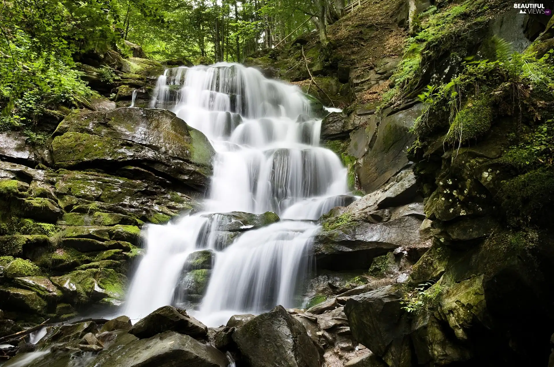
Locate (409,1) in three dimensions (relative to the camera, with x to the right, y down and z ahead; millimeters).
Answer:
(6609, -9093, 15930)

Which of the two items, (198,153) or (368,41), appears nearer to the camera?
(198,153)

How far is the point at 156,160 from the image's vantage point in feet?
35.3

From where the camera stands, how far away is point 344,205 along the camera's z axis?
31.6ft

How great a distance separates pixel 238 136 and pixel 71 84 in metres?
6.71

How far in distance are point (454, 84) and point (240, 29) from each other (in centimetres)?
1956

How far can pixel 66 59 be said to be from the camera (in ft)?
18.2

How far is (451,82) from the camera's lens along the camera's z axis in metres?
3.90

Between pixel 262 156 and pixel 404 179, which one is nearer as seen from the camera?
pixel 404 179

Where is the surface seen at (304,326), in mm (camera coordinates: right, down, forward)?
(419, 2146, 4785)

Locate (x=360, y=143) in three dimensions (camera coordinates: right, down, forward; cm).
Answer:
(316, -150, 1203)

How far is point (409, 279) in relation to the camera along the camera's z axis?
418 cm

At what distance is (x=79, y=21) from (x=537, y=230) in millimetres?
6624

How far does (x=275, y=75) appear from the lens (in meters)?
20.2

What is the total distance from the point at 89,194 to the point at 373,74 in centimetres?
1294

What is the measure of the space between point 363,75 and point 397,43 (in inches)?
94.8

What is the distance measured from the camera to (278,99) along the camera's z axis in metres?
17.6

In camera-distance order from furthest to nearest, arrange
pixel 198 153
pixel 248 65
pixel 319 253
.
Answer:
pixel 248 65
pixel 198 153
pixel 319 253

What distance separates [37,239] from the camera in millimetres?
7211

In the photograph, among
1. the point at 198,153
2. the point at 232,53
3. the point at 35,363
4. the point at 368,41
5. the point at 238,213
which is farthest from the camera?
the point at 232,53

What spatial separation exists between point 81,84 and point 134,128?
451 cm

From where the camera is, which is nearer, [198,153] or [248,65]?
[198,153]

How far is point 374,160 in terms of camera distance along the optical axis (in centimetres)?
1051
